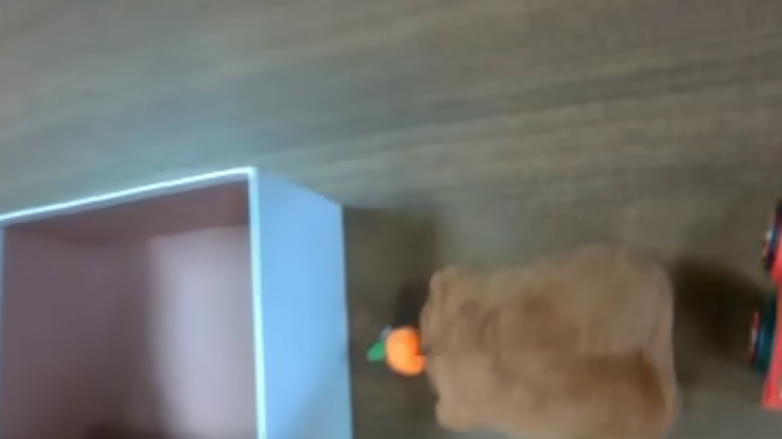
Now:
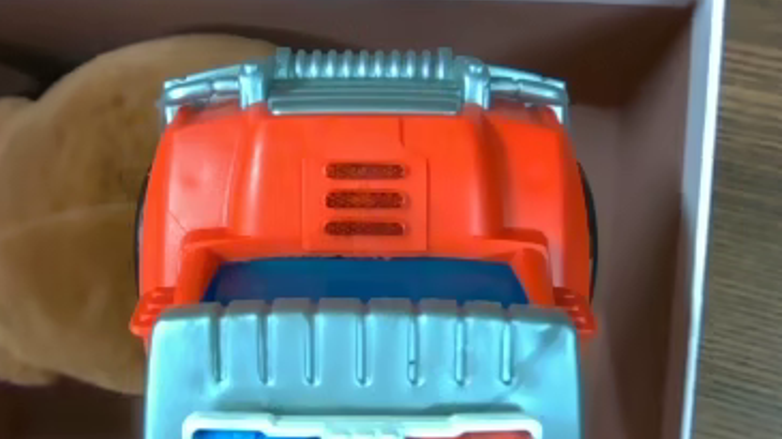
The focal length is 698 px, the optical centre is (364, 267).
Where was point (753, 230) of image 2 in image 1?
[370, 220]
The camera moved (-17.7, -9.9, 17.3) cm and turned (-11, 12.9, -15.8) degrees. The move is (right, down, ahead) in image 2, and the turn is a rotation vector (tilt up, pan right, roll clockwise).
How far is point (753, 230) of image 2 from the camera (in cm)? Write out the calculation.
In image 1: (370, 220)
Lens distortion: small
Corrected for the turn = (370, 220) rotated by (11, -12.9, 15.8) degrees = (242, 62)
Shift in x = 242 − 753 = -511 px
Pixels from centre = 242 − 364 = -122 px
Depth = (focal length × move right − pixels from centre × move ahead) ÷ shift = (698 × (-17.7) − (-122) × 17.3) ÷ (-511) = (-12354.6 − (-2110.6)) ÷ (-511) = -10244 ÷ (-511) = 20.0 cm
